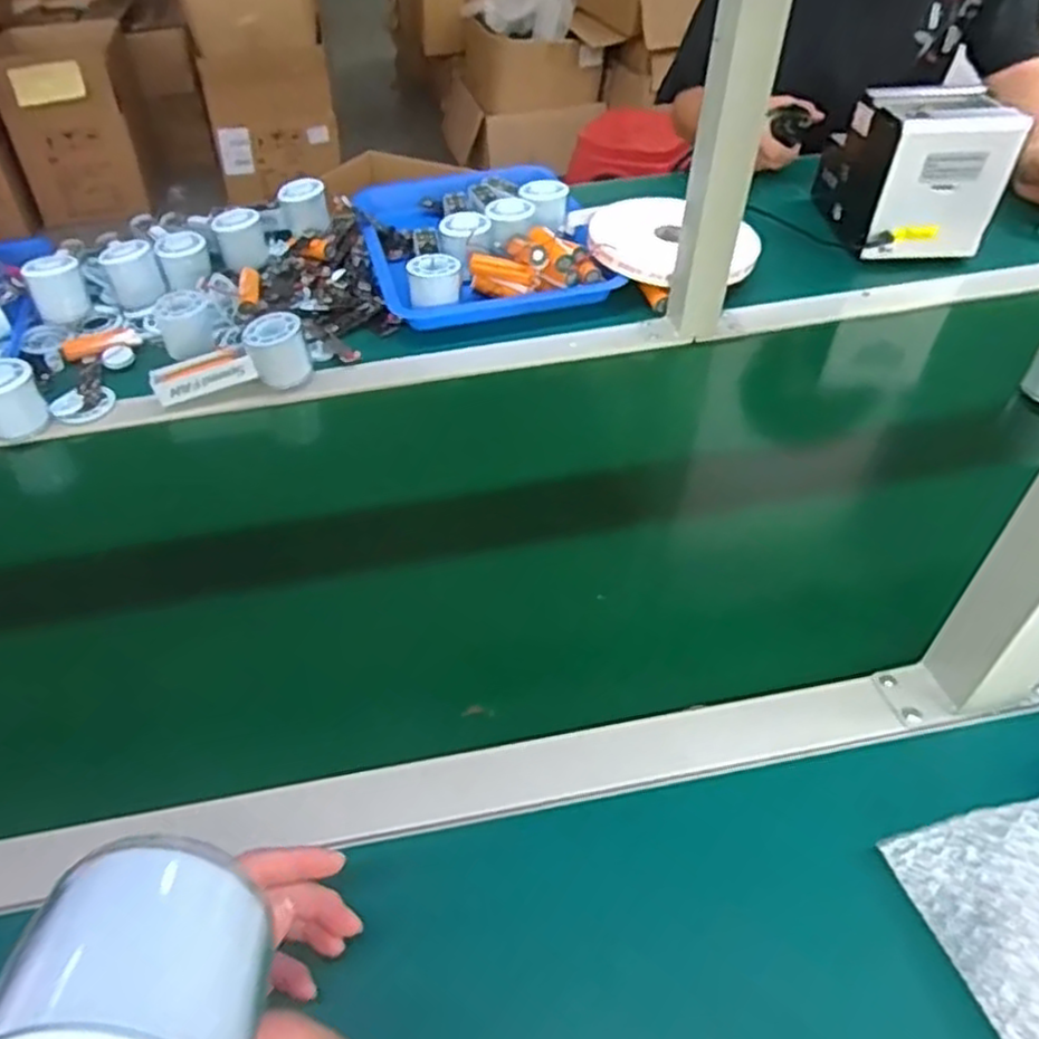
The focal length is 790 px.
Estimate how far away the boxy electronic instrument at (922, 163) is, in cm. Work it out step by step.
Endpoints: (816, 170), (1014, 170)
Real span ~ 22.1 cm
Span in pixels = 1014 - 816 = 198 px
Distance = focal length * real span / span in pixels = 790 * 22.1 / 198 = 88.2 cm
